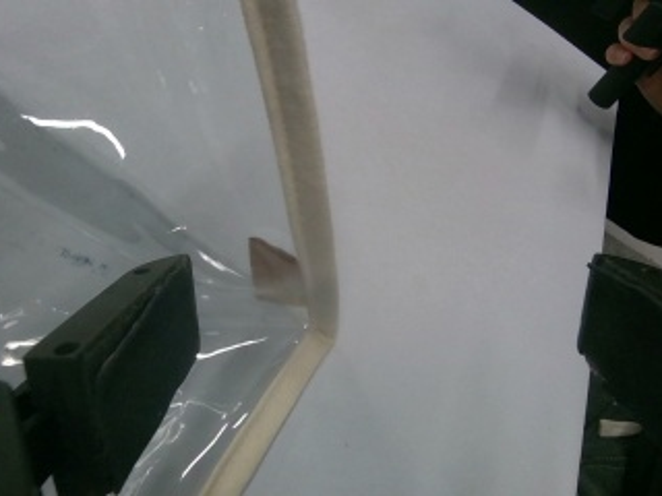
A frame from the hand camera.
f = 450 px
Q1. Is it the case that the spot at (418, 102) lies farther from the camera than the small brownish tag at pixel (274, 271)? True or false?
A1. True.

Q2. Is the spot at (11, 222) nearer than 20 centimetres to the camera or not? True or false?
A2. True.

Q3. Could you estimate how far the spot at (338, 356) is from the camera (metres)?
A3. 0.178

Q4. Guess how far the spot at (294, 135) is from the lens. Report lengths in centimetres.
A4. 10.0

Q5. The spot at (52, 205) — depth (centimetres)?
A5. 16.5

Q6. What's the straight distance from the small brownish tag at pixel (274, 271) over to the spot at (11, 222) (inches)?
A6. 3.8

